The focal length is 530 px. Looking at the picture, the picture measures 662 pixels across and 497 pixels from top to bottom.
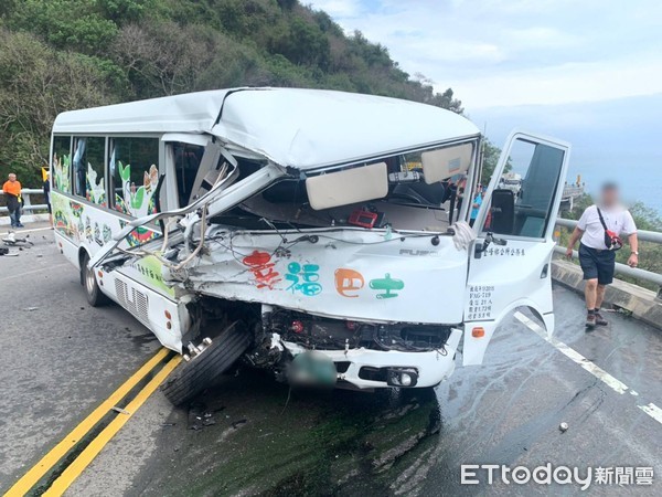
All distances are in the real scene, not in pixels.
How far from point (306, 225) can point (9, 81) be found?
80.6ft

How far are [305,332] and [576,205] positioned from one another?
7663 mm

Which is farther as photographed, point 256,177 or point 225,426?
point 225,426

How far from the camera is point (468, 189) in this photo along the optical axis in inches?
167

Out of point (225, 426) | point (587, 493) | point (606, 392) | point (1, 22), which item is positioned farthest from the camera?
point (1, 22)

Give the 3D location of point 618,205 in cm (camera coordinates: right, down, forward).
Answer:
(366, -54, 675)

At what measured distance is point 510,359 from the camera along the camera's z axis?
19.3 feet

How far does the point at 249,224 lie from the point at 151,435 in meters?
1.80

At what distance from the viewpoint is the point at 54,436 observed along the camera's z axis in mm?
4035

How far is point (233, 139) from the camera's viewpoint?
12.2 feet

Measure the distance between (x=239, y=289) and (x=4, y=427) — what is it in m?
2.17

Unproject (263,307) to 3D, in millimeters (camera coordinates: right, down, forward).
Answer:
(-508, 442, 3969)

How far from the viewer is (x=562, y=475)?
145 inches

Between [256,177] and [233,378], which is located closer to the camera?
[256,177]

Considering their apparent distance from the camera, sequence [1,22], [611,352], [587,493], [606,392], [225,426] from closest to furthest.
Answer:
[587,493], [225,426], [606,392], [611,352], [1,22]

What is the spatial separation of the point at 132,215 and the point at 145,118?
1.08 meters

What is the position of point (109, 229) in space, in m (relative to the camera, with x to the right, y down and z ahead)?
(-2.65, -0.23, 6.34)

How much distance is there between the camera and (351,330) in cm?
385

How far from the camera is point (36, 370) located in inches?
208

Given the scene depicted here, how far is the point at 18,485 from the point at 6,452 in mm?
512

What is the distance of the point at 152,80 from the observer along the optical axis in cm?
3322

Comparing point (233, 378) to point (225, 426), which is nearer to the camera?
point (225, 426)

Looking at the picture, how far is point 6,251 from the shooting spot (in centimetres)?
1204
